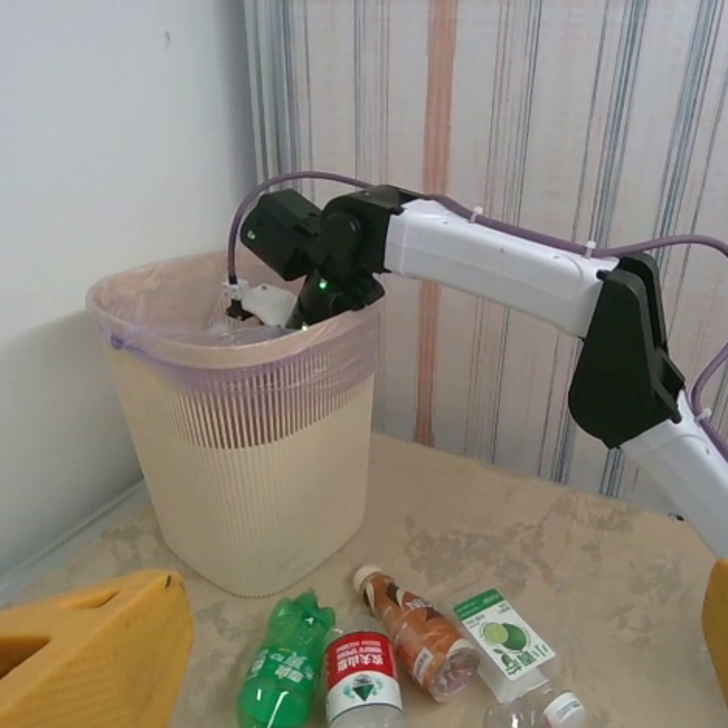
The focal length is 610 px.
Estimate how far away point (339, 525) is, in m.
0.68
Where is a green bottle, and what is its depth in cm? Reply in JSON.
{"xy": [287, 668], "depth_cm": 49.5}
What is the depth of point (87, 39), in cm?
65.7
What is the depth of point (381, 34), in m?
0.76
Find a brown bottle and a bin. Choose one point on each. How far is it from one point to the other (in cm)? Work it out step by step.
Brown bottle: at (412, 629), depth ≈ 53.9 cm
Bin: at (241, 466), depth ≈ 54.6 cm
Difference in the image plane ≈ 21.2 cm
Depth difference = 54.6 - 53.9 = 0.7 cm
Distance = √(difference in the image plane² + depth difference²) = √(21.2² + 0.7²) = 21.2 cm
